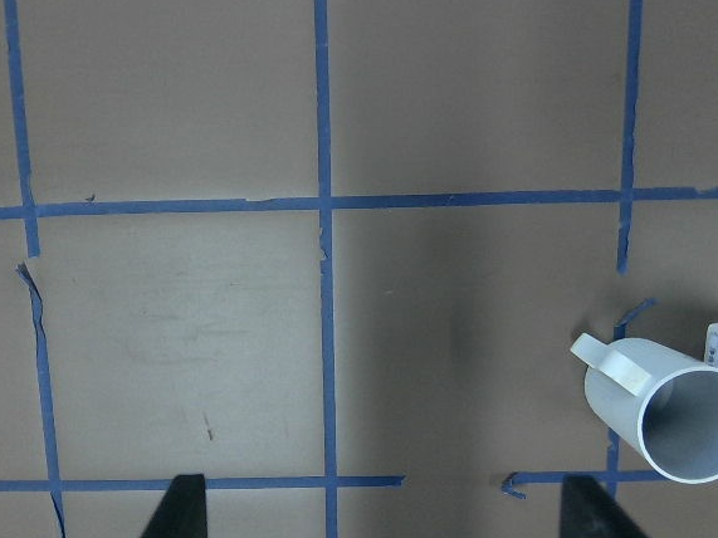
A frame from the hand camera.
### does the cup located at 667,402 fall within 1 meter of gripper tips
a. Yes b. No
a

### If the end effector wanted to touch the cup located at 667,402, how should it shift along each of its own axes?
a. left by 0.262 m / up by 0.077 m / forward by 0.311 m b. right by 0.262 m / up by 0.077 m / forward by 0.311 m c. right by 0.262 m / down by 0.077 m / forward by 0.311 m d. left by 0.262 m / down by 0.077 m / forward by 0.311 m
c

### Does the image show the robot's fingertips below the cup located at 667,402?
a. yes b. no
a

